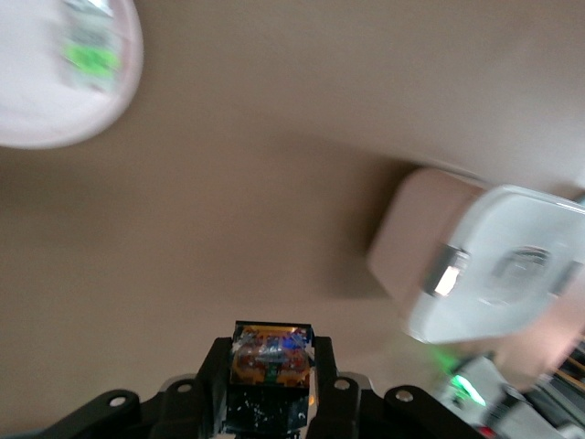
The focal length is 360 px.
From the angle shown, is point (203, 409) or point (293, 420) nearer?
point (203, 409)

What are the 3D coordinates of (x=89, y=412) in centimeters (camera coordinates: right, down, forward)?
(-6.0, 5.5, 10.2)

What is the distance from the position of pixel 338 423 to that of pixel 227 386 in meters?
0.067

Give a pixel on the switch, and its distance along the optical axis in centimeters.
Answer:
[271,355], 15.0 centimeters

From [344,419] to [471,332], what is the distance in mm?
496

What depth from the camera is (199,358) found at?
53.2 centimetres

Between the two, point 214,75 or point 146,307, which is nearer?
point 214,75

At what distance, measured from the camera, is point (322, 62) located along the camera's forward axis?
390mm

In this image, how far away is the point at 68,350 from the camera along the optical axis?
43.2 centimetres

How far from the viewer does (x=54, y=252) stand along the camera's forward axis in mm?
369

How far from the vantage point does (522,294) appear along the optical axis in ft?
1.725

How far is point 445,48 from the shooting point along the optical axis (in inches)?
17.68

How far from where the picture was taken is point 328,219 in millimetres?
505

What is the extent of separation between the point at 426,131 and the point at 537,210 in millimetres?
175

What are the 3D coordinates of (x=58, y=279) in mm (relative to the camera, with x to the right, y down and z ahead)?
(-259, 61, 384)

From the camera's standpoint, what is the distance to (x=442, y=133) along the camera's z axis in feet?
1.696

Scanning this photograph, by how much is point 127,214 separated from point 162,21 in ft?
0.636

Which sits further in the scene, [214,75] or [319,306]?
[319,306]
